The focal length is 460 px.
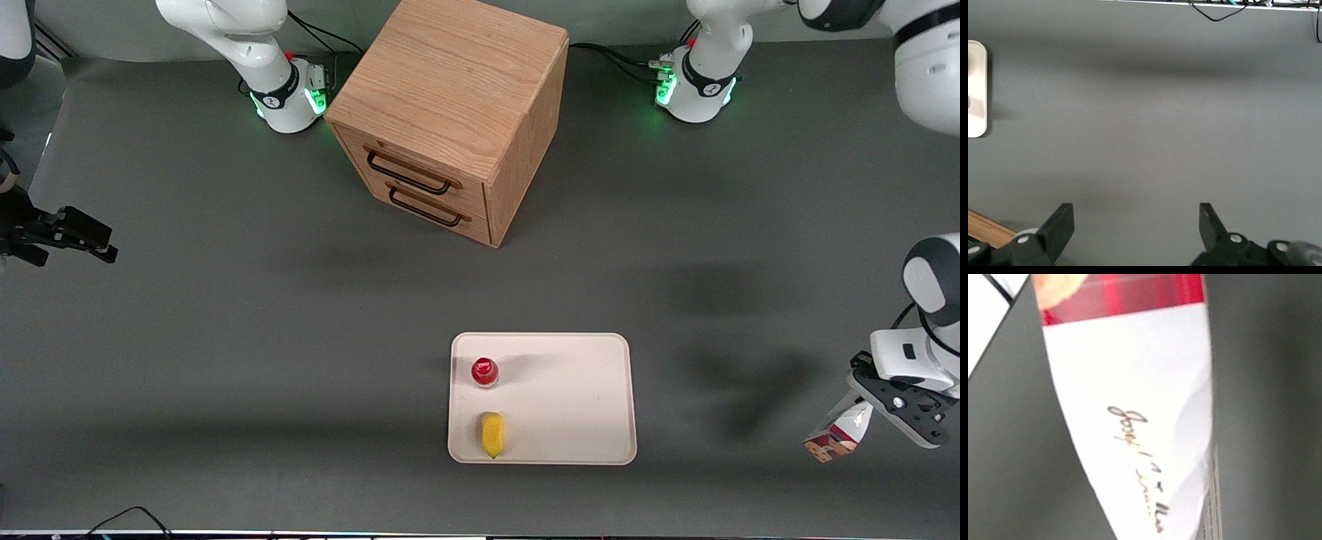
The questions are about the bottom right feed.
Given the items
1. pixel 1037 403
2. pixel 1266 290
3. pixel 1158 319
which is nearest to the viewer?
pixel 1158 319

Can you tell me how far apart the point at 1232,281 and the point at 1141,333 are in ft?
0.833

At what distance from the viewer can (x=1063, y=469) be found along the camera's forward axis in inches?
15.30

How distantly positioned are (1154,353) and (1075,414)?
24 mm

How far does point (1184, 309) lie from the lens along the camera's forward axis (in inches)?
4.29

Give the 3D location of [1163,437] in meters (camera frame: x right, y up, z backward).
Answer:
(0.005, -0.008, -0.111)

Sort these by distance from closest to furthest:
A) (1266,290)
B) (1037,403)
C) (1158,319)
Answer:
(1158,319)
(1266,290)
(1037,403)

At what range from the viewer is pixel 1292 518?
33.0cm

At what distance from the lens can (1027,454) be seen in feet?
1.320

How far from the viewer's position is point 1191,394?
111 mm

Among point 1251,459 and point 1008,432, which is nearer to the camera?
point 1251,459

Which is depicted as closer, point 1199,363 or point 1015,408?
point 1199,363

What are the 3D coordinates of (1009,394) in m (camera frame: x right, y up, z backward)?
(-0.115, 0.011, -0.410)

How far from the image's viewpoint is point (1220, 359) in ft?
1.125

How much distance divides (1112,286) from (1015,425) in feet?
1.045

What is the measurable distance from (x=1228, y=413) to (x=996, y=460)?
0.208 metres

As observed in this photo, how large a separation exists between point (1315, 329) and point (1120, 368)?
10.07 inches

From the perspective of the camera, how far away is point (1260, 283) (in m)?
0.336

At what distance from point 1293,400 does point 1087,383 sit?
0.820 ft

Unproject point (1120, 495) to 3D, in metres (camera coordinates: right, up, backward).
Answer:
(-0.006, -0.022, -0.114)

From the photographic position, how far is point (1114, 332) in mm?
109

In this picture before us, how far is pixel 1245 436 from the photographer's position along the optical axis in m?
0.340

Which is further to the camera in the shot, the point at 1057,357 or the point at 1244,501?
the point at 1244,501
